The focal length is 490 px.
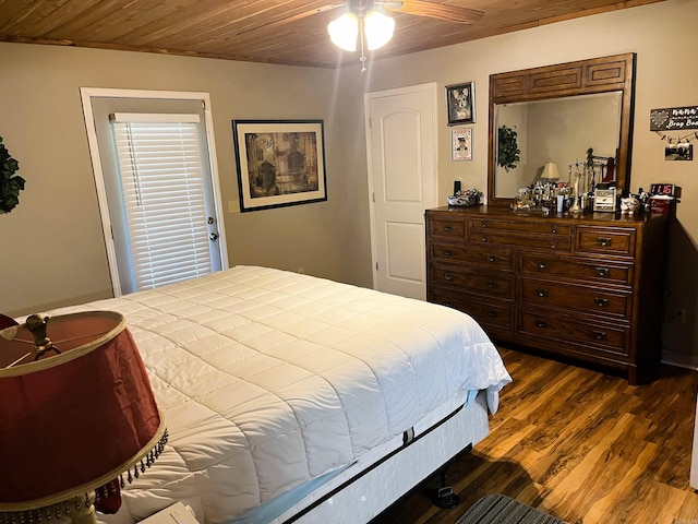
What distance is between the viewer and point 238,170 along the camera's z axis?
14.9 feet

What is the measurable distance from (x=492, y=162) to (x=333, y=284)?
2.01 metres

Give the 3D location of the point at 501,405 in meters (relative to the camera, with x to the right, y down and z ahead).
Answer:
(0.96, 0.90, 3.11)

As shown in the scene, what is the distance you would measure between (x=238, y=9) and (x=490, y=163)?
2.34m

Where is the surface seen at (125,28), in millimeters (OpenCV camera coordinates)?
(-1478, -1543, 3273)

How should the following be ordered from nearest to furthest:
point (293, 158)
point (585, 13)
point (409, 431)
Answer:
point (409, 431), point (585, 13), point (293, 158)

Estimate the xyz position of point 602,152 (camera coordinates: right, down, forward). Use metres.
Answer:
(1.82, -0.79, 3.54)

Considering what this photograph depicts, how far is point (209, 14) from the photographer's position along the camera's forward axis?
3043 mm

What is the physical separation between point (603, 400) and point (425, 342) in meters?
1.70

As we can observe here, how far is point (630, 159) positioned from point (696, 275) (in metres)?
0.89

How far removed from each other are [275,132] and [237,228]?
102 centimetres

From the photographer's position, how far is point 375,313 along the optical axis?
2.39m

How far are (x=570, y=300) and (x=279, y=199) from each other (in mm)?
2801

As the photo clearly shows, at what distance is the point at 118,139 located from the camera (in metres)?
3.74

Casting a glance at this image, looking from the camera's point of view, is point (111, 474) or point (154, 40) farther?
point (154, 40)

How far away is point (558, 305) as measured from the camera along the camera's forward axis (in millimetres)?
3471

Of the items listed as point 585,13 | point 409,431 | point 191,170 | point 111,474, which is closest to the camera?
point 111,474

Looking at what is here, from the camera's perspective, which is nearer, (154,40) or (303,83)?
(154,40)

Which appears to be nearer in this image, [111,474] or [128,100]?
[111,474]

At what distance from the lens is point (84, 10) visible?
2809 millimetres

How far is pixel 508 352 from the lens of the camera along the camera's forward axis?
154 inches

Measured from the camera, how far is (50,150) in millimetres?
3500

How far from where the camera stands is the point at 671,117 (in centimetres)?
322
